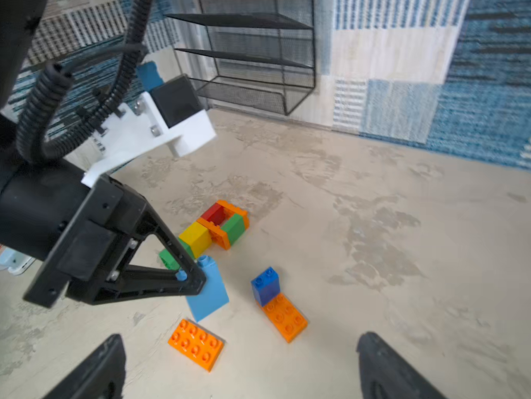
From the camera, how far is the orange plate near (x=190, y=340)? 324 millimetres
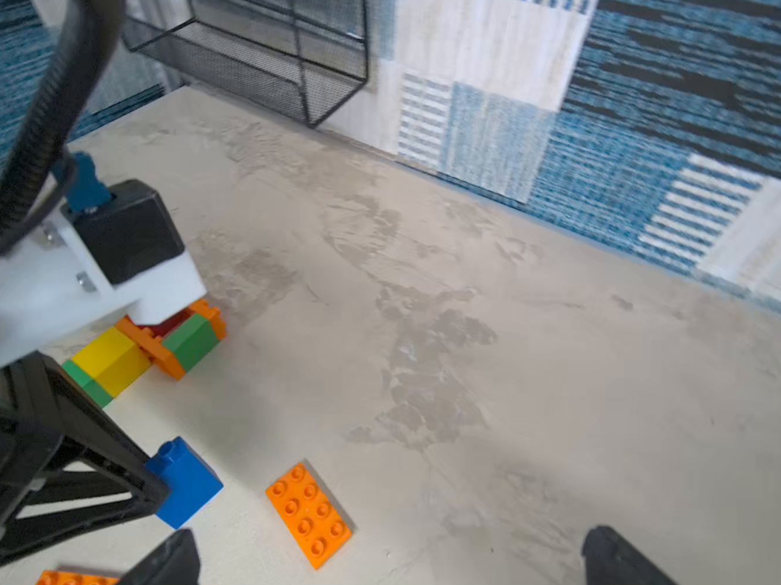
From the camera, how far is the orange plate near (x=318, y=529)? 282 millimetres
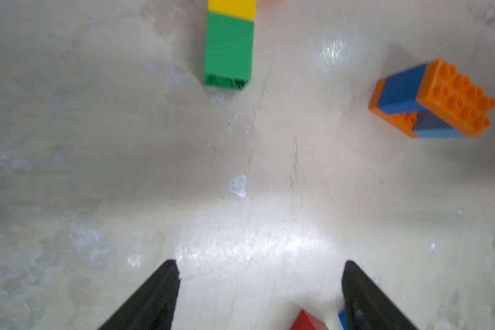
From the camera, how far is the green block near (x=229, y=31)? 148 millimetres
